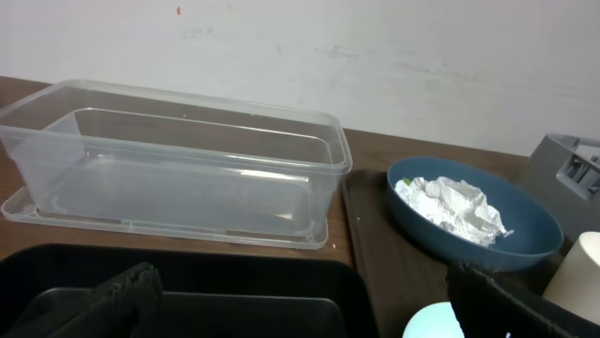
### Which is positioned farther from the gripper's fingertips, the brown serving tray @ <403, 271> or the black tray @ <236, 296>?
the brown serving tray

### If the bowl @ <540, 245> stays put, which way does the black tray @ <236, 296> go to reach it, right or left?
right

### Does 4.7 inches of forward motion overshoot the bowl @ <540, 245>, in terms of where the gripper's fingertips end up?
no

